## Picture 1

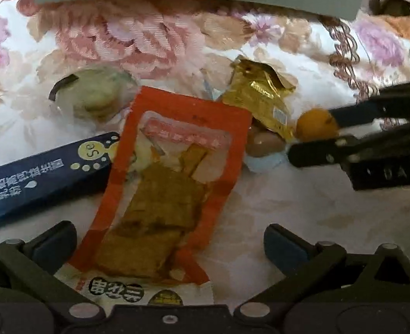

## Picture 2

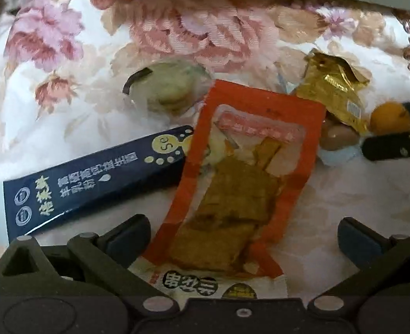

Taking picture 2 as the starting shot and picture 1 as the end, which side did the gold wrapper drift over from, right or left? right
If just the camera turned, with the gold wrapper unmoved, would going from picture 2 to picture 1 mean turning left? no
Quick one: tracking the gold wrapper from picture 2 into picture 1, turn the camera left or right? left
